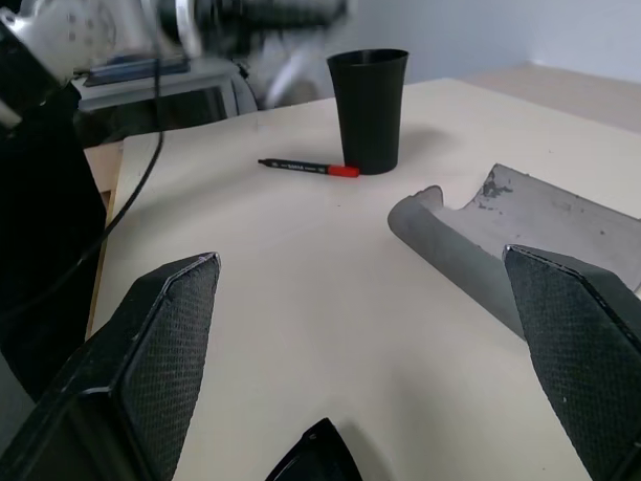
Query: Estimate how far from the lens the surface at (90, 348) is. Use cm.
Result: 6.1 centimeters
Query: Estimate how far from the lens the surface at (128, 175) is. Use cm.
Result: 53.2 centimeters
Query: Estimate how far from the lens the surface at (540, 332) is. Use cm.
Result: 8.4 centimeters
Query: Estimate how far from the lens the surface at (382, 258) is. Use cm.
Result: 31.5 centimeters
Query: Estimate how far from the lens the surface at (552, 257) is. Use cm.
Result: 8.3 centimeters
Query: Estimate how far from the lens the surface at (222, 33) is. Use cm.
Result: 27.9 centimeters
